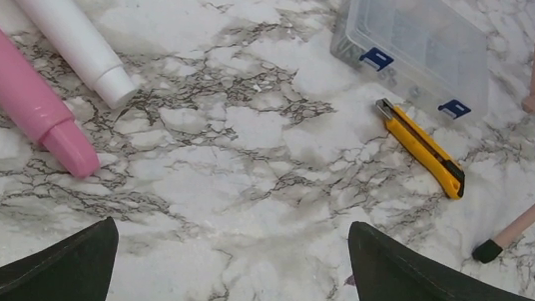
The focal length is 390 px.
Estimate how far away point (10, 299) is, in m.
0.08
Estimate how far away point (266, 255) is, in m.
0.32
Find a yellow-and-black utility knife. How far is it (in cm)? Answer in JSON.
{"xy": [418, 143], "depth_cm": 42.5}
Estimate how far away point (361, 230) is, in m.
0.14
